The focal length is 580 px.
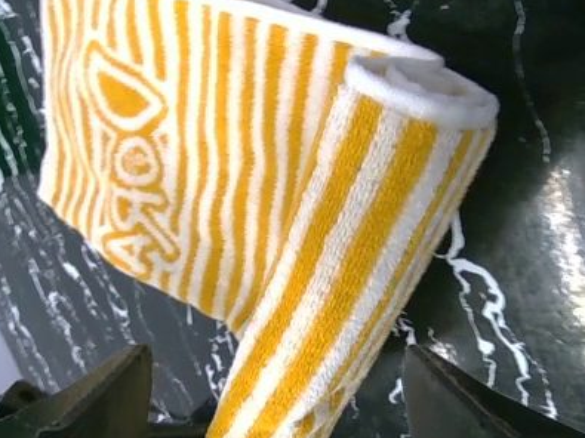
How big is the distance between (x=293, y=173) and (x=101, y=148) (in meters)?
0.152

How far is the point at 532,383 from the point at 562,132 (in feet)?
0.349

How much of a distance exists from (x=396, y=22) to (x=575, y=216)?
10.0 cm

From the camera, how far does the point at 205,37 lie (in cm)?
27.8

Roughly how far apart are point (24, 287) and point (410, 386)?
600 mm

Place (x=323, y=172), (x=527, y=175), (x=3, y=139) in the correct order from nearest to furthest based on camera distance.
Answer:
(x=323, y=172) → (x=527, y=175) → (x=3, y=139)

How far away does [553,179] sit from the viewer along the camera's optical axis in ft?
0.689

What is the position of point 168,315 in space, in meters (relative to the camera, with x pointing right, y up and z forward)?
(-0.095, -0.074, 0.436)

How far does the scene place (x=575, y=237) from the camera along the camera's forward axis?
0.211 m

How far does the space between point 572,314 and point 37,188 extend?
1.493 feet

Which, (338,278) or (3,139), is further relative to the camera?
(3,139)

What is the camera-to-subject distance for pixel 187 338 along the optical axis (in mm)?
428

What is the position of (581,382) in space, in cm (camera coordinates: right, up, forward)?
(11.5, -6.5, 22.5)

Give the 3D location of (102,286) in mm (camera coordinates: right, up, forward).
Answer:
(-164, -59, 495)

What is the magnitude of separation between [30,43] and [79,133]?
11.9cm

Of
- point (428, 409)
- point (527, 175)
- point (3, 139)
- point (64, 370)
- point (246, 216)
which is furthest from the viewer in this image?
point (64, 370)

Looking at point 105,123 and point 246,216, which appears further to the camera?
point 105,123

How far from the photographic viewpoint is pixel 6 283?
2.222 ft

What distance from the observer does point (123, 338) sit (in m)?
0.503

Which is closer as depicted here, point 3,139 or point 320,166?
point 320,166

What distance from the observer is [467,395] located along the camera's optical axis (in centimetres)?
10.2

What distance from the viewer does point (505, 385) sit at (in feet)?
0.816

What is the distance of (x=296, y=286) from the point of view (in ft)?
0.644
